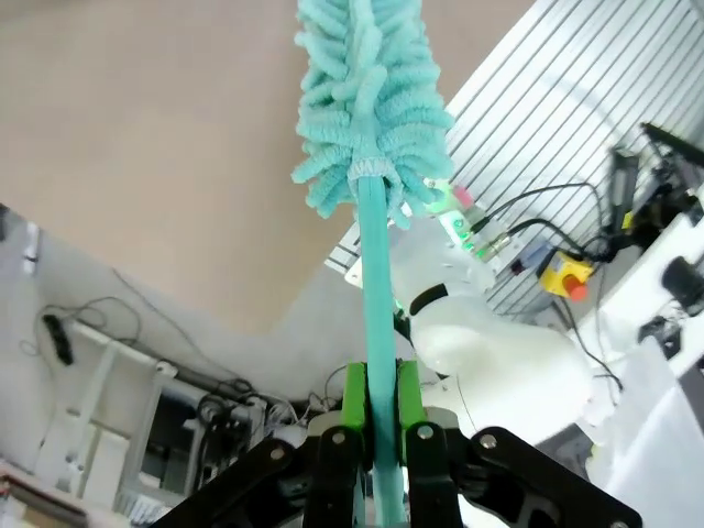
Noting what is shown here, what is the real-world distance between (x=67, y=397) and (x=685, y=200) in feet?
9.930

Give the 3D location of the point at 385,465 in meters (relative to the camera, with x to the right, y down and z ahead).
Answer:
(0.010, 0.066, 0.124)

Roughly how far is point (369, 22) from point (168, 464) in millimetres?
2518

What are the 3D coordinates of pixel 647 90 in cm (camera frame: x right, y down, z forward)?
(52.4, -32.7, 53.2)

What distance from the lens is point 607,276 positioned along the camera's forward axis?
70.2cm

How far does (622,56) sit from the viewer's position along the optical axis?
498 millimetres

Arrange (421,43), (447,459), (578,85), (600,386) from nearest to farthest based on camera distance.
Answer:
(447,459) → (421,43) → (578,85) → (600,386)

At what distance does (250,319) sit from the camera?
571mm

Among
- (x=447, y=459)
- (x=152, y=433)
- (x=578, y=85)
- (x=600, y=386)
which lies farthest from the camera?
(x=152, y=433)

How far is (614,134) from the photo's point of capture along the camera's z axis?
0.583 meters

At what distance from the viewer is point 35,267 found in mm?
1465

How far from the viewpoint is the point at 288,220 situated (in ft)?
1.581

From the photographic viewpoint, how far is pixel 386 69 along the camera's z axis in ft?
0.427

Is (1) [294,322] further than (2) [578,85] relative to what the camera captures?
Yes

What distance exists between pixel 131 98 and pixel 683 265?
95.6cm

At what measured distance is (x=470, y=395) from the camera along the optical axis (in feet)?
1.227

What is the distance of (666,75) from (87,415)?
2196 millimetres

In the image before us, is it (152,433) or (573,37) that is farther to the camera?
(152,433)

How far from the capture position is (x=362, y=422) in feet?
0.377

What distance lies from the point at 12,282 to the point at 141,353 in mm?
820

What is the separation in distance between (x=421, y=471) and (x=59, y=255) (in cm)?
192.1

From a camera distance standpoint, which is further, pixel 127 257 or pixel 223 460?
pixel 223 460

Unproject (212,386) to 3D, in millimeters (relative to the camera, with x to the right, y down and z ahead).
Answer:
(-748, 597, 1926)
